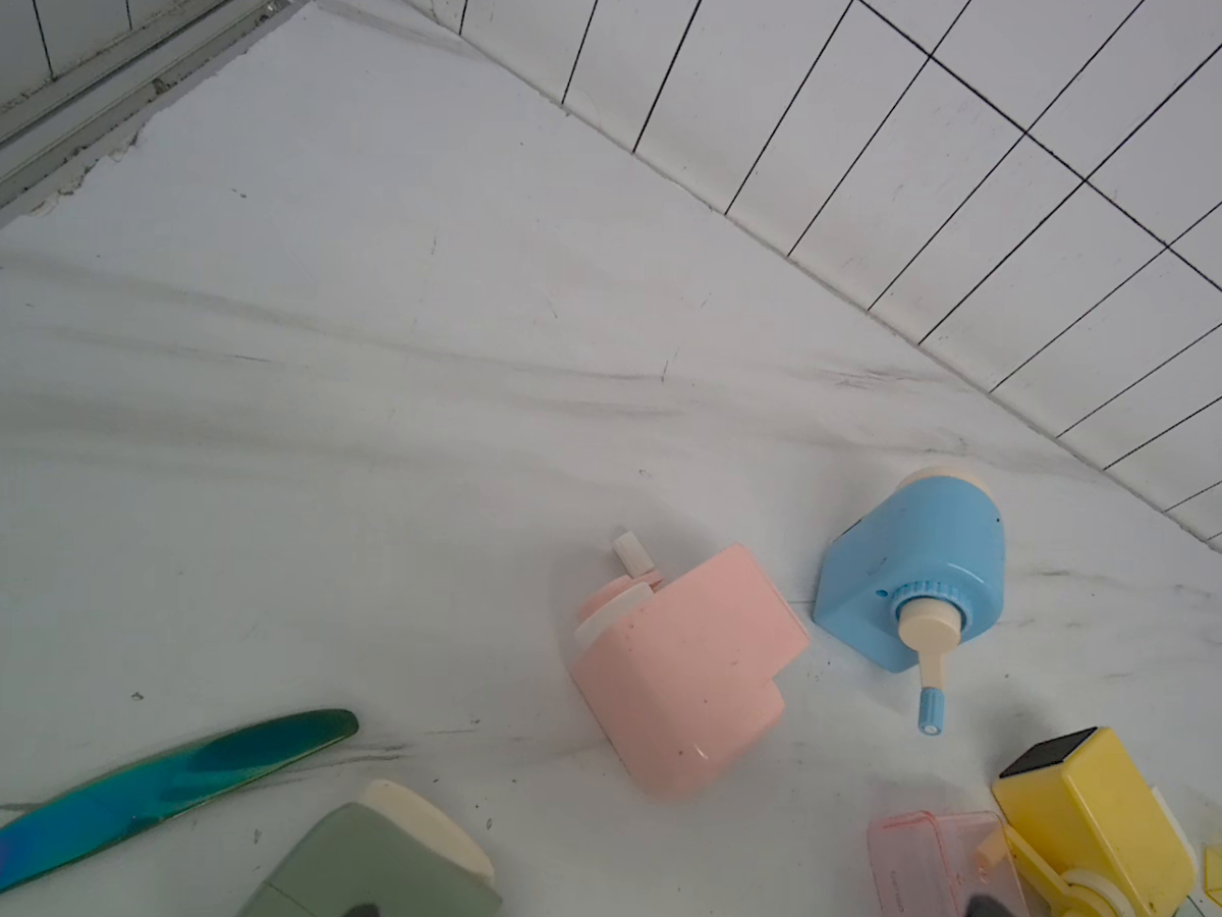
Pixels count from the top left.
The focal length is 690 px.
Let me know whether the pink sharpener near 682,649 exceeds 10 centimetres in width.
No.
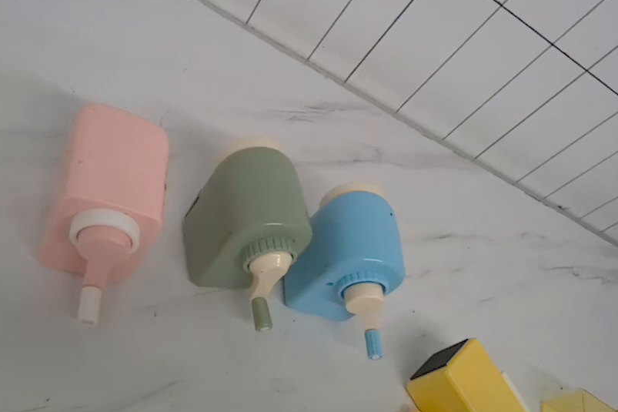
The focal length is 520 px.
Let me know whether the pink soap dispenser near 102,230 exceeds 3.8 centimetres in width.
Yes.
